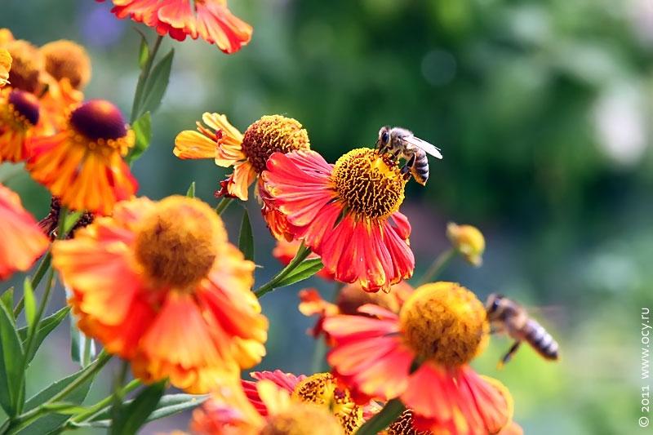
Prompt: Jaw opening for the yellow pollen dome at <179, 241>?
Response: In reality, the yellow pollen dome at <179, 241> is 1.5 centimetres wide.

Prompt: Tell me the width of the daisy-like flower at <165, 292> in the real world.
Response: A gripper closing on the daisy-like flower at <165, 292> needs an opening of about 3.5 centimetres.

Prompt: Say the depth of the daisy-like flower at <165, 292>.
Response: The range from the camera to the daisy-like flower at <165, 292> is 22.9 centimetres.

